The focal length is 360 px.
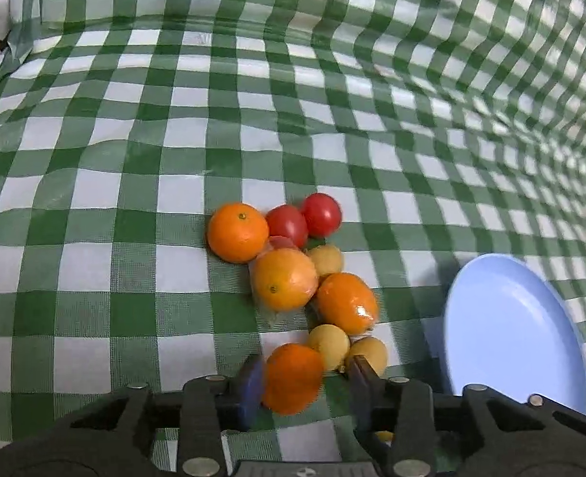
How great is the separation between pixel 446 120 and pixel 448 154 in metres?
0.069

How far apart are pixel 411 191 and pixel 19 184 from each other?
12.98 inches

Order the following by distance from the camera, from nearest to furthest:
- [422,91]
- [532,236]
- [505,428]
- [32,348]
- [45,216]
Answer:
1. [505,428]
2. [32,348]
3. [45,216]
4. [532,236]
5. [422,91]

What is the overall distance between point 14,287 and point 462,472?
9.15 inches

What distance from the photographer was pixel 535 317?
0.290 metres

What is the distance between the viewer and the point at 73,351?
0.538 feet

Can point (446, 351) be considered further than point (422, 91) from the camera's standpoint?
No

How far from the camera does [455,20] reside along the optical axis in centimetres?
41.0

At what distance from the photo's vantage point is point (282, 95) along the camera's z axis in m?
0.344

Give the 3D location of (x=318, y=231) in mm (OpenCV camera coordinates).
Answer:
(18, -5, 258)

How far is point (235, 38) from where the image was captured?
0.381 meters

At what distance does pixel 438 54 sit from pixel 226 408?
1.791ft

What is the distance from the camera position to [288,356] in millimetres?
174

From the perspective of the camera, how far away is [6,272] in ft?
0.553

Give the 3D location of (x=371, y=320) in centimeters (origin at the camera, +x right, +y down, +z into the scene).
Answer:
(4.9, 5.0, 21.5)

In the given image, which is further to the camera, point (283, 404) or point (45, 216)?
point (45, 216)

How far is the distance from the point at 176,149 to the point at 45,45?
25.4 centimetres

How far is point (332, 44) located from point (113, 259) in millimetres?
389

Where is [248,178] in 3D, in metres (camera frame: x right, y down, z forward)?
(-0.034, -0.046, 0.272)

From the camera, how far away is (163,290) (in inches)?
8.08

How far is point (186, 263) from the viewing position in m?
0.220

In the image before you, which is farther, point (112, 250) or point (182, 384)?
point (112, 250)

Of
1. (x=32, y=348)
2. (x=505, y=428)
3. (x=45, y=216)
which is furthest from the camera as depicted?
(x=45, y=216)
